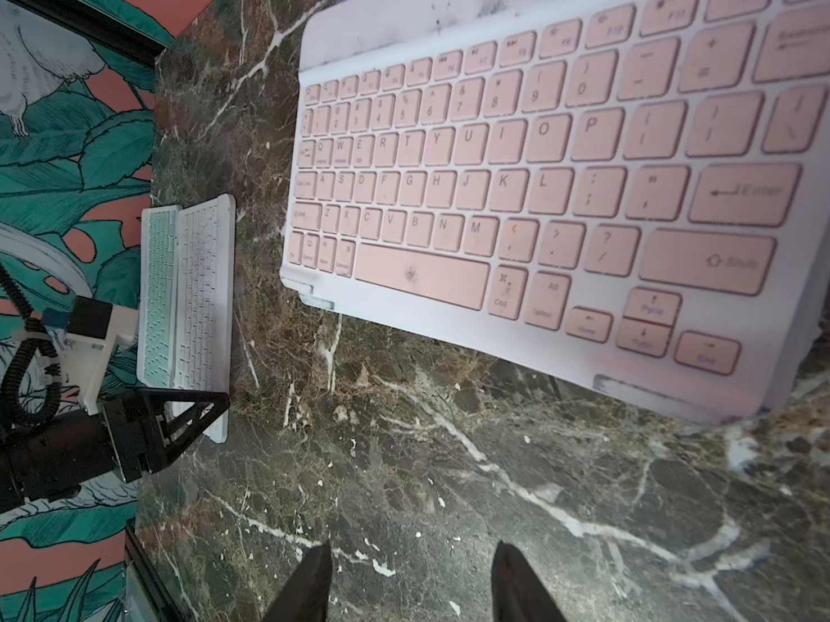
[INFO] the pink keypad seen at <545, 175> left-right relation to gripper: right
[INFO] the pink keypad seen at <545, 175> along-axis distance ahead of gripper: 79 millimetres
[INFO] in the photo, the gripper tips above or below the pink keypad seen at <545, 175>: below
